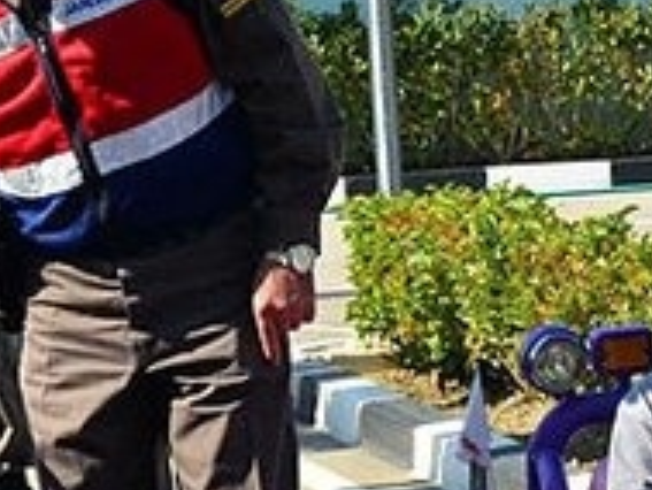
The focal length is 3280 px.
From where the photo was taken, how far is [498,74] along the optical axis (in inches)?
896

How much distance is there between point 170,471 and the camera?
19.3 ft

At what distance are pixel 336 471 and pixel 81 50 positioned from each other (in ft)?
17.0

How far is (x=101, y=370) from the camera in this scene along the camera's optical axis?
18.6 feet

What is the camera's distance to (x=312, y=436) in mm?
11460

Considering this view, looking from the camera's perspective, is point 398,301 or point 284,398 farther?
point 398,301

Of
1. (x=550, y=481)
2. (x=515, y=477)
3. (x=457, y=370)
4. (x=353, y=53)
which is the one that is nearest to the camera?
(x=550, y=481)

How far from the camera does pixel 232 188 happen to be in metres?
5.61

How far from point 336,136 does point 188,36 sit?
1.00 feet

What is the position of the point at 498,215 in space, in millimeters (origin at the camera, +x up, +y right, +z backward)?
(104, 608, -11656)

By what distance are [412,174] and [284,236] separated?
16977mm

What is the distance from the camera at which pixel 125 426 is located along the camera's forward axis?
5717 millimetres

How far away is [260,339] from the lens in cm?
553

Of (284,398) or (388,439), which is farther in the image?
(388,439)

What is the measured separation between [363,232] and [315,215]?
692cm

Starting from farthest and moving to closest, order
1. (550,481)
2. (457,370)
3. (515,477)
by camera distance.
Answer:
(457,370), (515,477), (550,481)

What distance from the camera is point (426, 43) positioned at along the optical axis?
22.6 m

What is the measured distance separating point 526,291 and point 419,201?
200 centimetres

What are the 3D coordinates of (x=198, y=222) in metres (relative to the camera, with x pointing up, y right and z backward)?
(0.04, -0.22, -5.60)

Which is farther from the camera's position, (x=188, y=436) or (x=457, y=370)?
(x=457, y=370)

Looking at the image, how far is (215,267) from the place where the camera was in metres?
5.61

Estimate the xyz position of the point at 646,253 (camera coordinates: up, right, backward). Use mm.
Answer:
(-27, 1017, -10509)

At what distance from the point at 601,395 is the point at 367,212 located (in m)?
6.90
